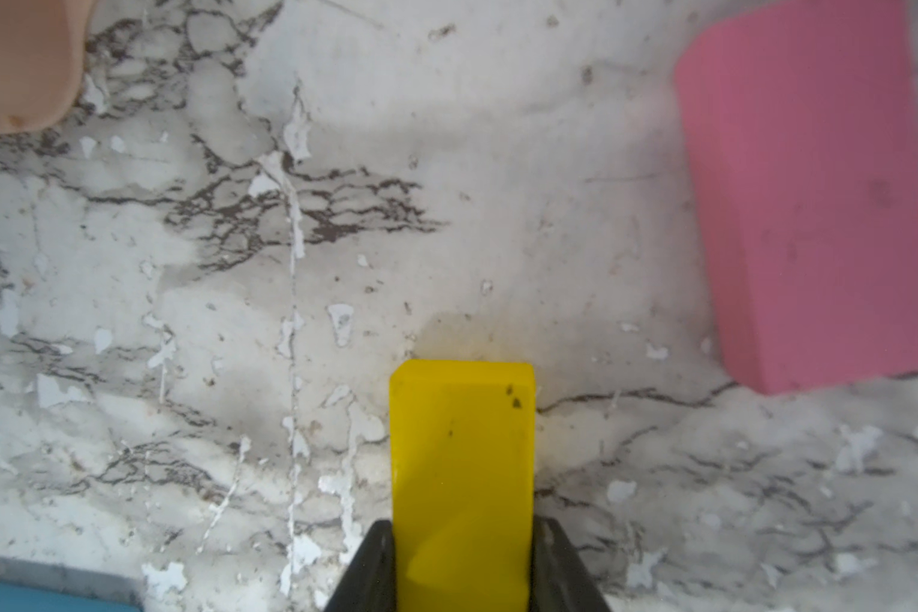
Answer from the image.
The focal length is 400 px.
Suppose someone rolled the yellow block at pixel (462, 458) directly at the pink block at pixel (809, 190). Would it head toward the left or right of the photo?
right
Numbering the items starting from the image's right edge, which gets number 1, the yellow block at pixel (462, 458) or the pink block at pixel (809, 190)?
the pink block
